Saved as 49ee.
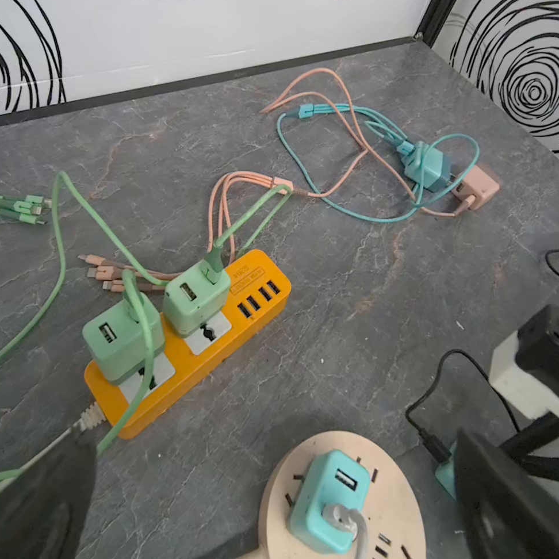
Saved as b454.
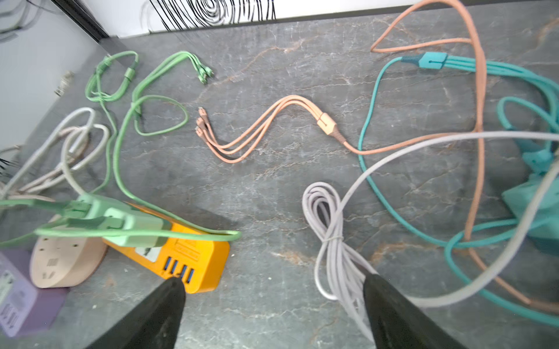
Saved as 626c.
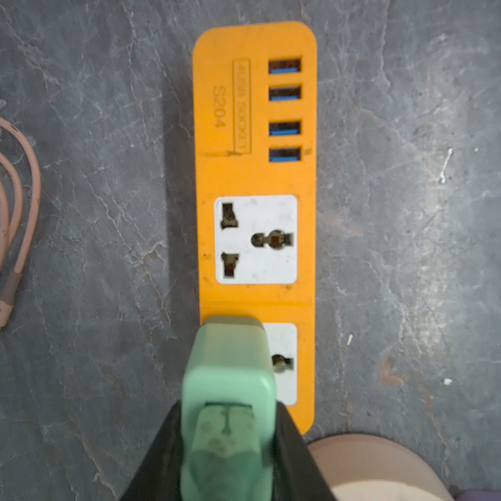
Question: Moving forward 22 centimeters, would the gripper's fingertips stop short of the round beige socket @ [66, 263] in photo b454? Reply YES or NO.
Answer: NO

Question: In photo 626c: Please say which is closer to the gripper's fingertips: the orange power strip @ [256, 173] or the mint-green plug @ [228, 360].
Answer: the mint-green plug

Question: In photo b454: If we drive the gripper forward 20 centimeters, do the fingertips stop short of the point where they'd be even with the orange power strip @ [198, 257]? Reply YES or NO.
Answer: NO

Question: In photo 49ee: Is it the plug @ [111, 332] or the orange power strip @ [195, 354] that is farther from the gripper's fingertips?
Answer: the orange power strip

